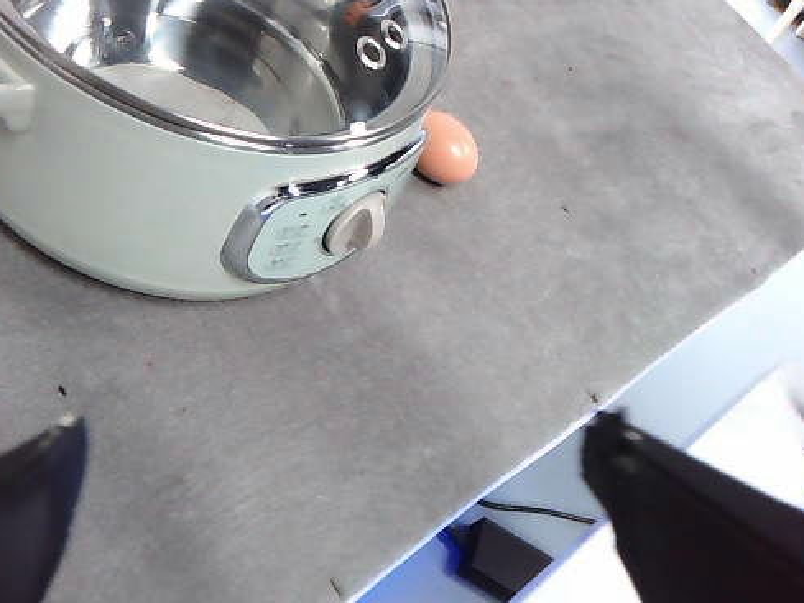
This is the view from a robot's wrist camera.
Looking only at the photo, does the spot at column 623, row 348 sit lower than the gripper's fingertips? No.
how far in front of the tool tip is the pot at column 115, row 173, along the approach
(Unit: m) 0.185m.
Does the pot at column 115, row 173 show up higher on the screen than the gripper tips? Yes.
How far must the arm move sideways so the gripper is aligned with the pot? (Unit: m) 0.090m to the left.
